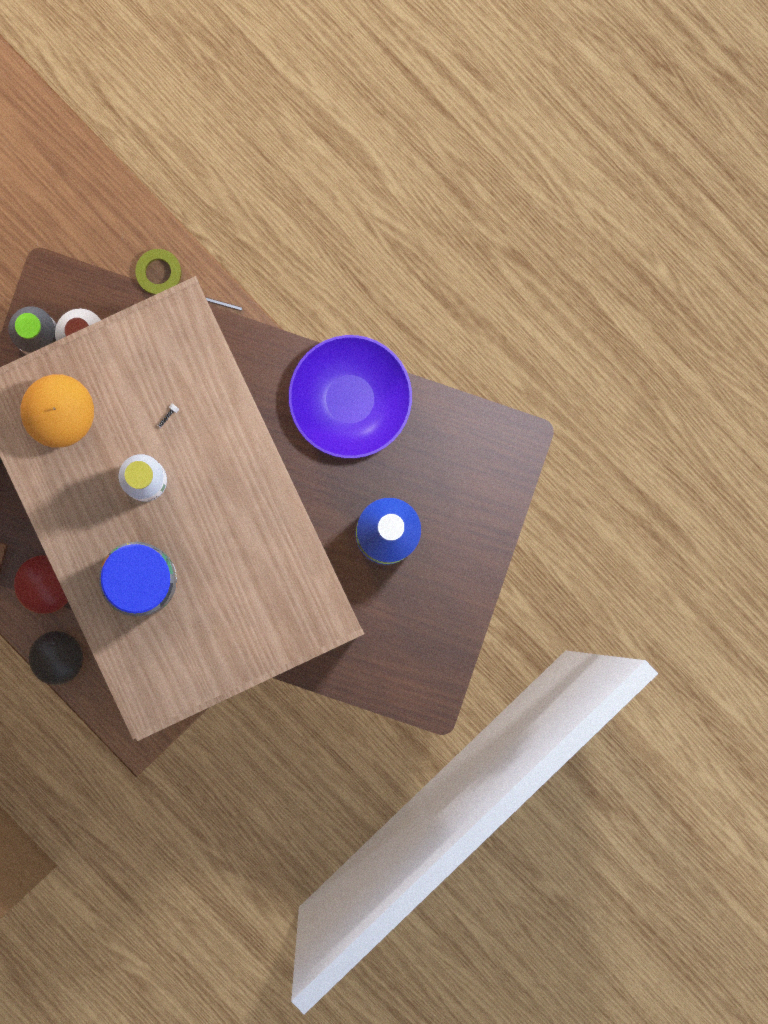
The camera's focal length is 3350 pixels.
> what is distance of the ball @ x=56, y=658 to the camera
Use meters.
4.07
> is pixel x=705, y=247 more distant from the lens than the bottle @ x=31, y=329
Write 1 for yes and 0 for no.
1
> Quick check: how far is the ball @ x=56, y=658 from pixel x=136, y=763? Use meters.
0.17
> Please tell me whether pixel x=285, y=297 or pixel x=116, y=431 is farther from the camera.
pixel x=285, y=297
